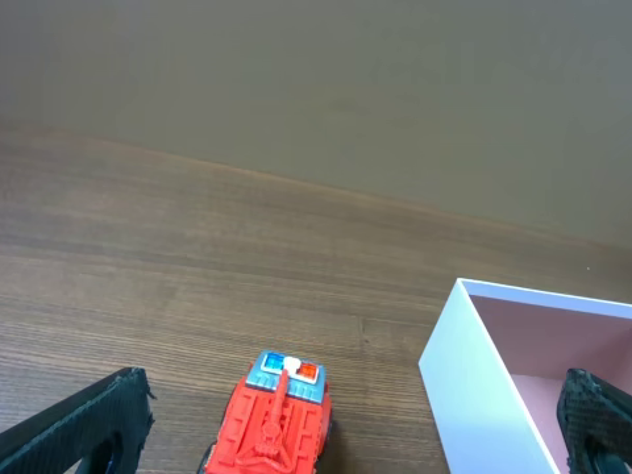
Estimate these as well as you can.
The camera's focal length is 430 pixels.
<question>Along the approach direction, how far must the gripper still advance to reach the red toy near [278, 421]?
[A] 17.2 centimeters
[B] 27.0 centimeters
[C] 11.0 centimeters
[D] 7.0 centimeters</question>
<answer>[D]</answer>
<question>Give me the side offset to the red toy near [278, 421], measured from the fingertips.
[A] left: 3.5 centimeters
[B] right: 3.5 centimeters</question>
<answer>[A]</answer>
